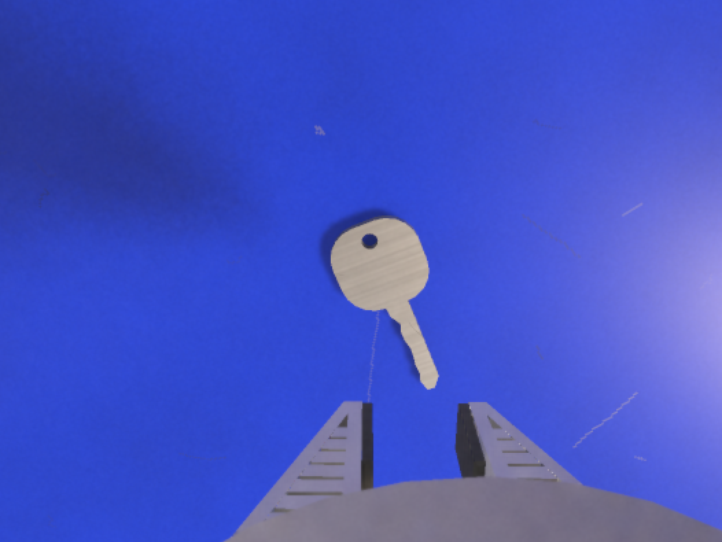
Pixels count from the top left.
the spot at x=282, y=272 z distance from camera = 14.0 cm
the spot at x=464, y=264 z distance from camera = 13.8 cm
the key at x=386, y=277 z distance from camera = 13.7 cm
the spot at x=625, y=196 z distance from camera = 13.1 cm
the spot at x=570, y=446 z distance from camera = 15.7 cm
